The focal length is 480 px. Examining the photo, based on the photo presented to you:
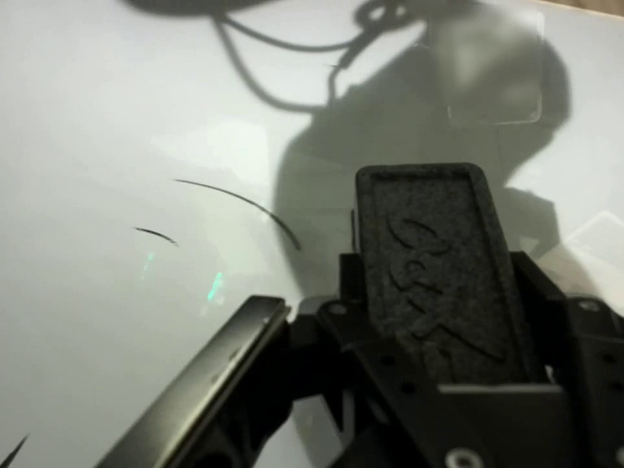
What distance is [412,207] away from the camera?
0.168 m

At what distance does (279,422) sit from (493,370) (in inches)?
2.38

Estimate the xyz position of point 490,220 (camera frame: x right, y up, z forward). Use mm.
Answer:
(62, 5, 161)

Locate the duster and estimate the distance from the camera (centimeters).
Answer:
(437,260), 15.4 centimeters

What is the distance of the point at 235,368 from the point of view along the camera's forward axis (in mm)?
100

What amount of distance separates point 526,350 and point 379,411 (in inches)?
2.70

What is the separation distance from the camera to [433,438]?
2.78 inches

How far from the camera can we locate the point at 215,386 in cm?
9.5

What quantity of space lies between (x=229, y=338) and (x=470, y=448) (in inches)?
2.37

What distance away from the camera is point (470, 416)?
0.282 feet

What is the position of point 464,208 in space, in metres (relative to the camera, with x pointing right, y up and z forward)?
(0.055, 0.009, 0.167)

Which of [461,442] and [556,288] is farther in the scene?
[556,288]

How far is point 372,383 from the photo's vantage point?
8.7 cm

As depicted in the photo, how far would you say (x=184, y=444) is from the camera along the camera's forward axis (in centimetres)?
8.1

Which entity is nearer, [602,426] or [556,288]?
[602,426]

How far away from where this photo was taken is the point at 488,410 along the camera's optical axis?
87mm

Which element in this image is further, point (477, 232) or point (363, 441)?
point (477, 232)

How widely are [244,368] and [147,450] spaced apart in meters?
0.024
